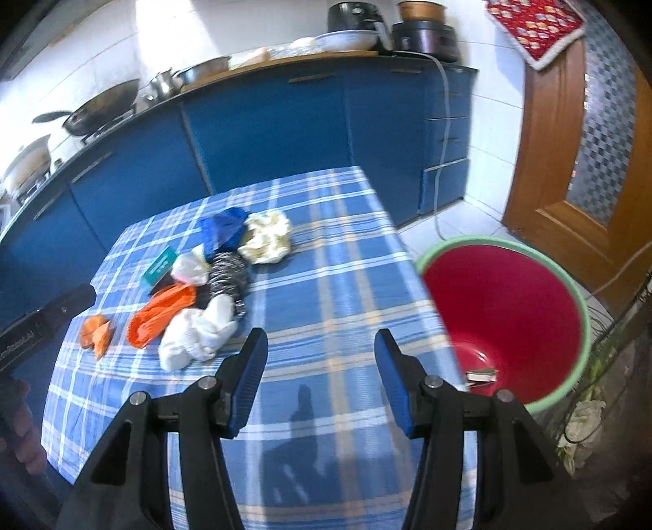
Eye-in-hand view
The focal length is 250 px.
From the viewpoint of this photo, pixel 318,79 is 0.573 metres away.
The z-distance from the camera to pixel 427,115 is 0.825 metres.
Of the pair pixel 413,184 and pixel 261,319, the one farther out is pixel 413,184.
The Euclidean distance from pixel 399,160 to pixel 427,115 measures 0.245 metres.
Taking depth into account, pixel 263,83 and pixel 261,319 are 0.619 metres apart.
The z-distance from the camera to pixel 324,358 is 0.194 metres.
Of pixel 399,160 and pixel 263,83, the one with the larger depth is pixel 399,160.
